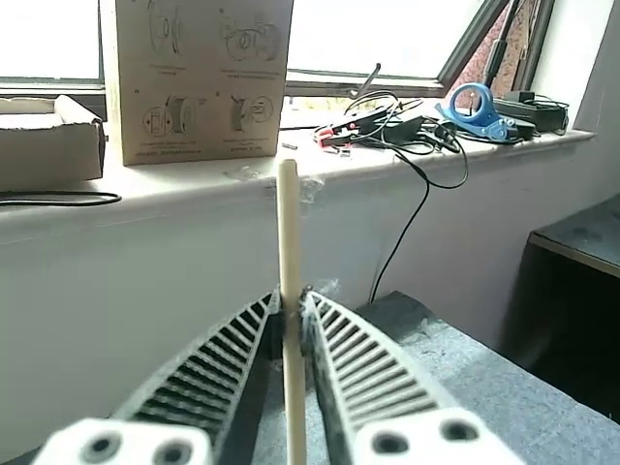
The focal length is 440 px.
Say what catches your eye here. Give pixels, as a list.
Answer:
- chopstick (288, 232)

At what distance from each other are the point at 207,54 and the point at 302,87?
0.386 m

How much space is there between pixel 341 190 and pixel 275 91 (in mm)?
158

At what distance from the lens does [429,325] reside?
702 mm

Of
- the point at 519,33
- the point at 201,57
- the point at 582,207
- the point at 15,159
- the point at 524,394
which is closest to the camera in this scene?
the point at 15,159

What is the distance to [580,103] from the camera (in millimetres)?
1122

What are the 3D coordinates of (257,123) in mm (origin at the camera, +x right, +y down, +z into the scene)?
(-61, -125, 500)

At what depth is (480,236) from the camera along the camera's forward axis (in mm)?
953

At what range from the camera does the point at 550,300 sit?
4.936ft

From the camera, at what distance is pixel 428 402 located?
8.5cm

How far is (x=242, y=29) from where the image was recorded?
44.1 centimetres

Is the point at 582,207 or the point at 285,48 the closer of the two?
the point at 285,48

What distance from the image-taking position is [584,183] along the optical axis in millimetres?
1296

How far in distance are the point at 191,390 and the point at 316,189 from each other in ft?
1.521

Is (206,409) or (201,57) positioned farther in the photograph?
(201,57)

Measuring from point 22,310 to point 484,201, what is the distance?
0.809 metres

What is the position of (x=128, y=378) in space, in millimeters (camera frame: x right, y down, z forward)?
(-199, 160, 480)

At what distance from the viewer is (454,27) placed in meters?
1.058
